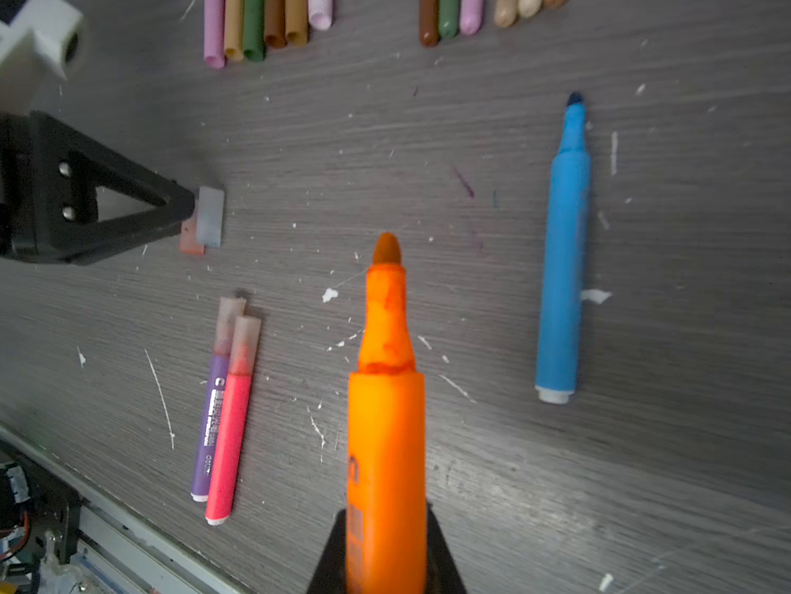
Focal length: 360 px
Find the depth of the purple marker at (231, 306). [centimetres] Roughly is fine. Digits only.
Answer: 23
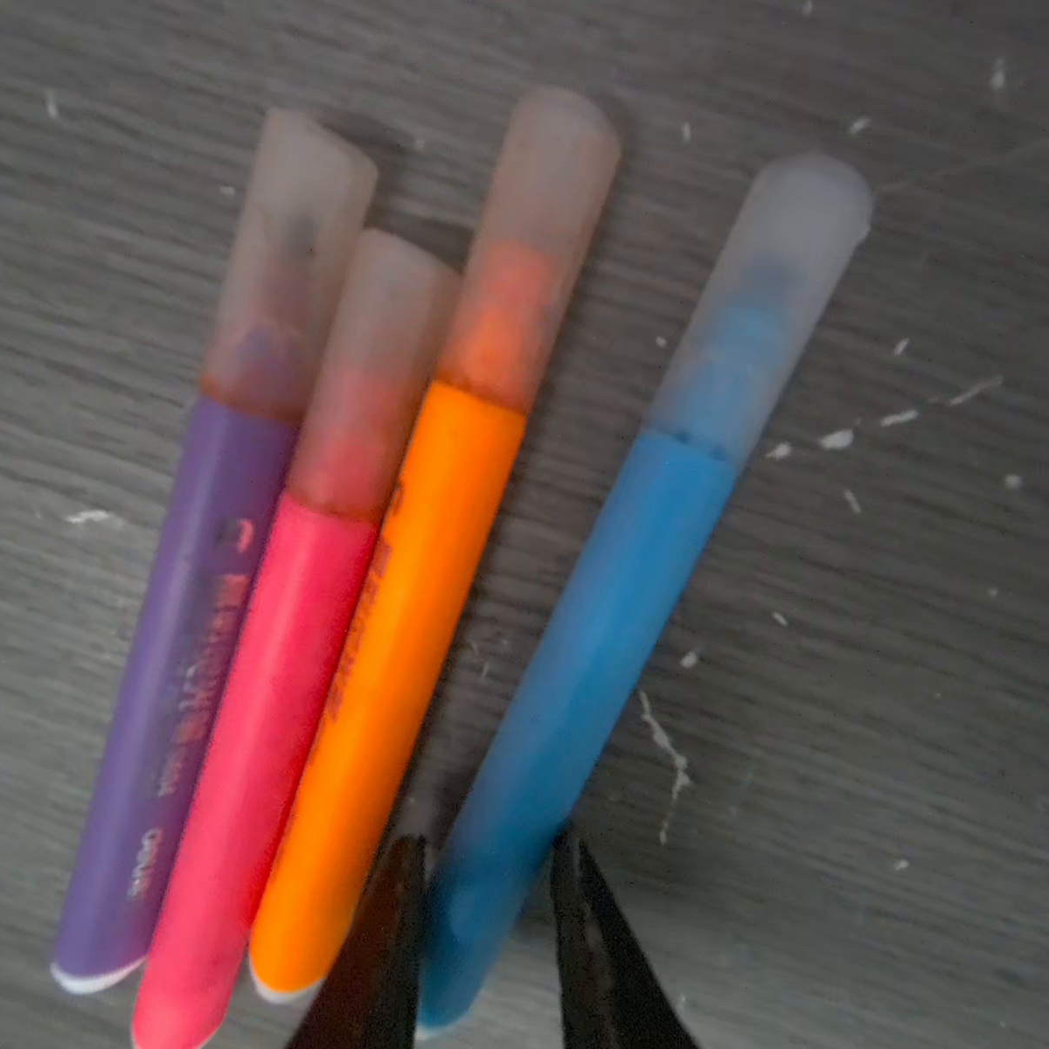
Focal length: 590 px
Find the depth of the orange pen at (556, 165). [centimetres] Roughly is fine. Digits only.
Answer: 8
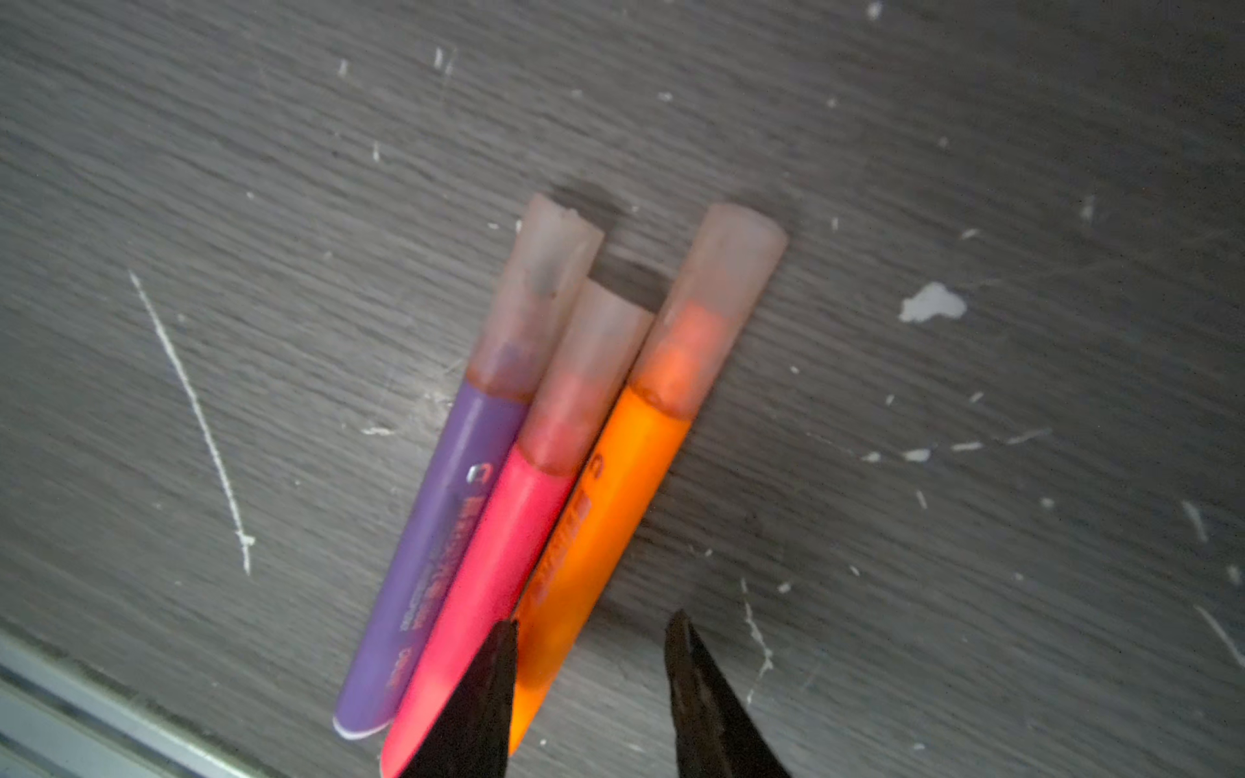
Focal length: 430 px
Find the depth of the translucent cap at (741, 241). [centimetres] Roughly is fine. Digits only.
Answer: 8
